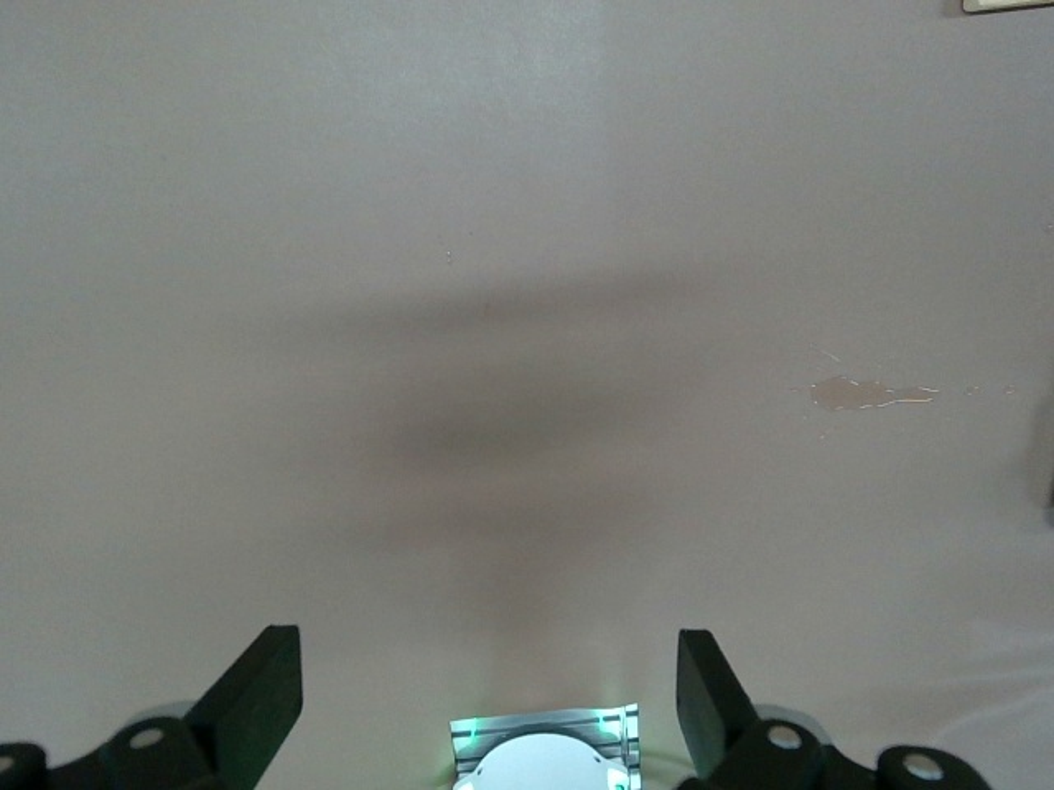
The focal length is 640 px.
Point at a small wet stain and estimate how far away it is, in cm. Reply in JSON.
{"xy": [840, 394], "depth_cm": 53.9}
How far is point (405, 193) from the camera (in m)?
0.464
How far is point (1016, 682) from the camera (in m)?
0.665
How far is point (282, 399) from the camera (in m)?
0.515
